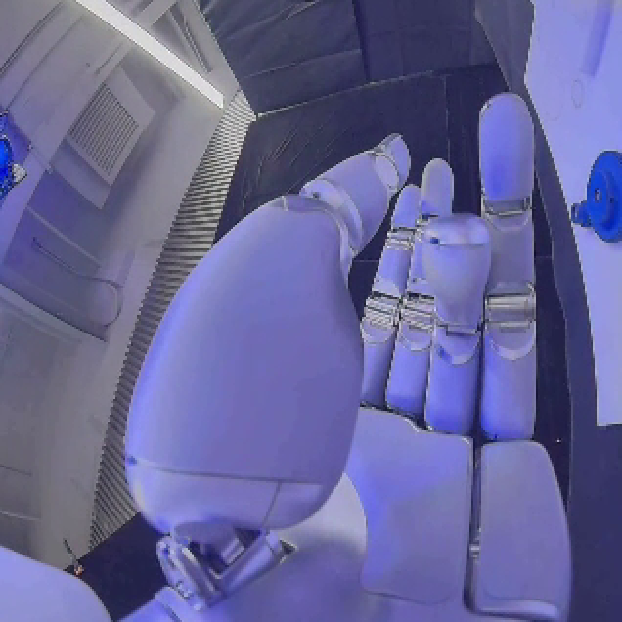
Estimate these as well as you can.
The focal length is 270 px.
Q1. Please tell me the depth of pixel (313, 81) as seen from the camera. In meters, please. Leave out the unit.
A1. 1.180

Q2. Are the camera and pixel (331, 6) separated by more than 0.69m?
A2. Yes.

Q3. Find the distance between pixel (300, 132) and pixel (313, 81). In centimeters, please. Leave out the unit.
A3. 26.7

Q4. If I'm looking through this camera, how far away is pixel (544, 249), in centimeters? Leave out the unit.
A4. 57.5

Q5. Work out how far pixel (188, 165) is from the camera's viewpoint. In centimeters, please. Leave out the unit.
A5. 169.3

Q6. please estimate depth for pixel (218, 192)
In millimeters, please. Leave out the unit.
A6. 1338

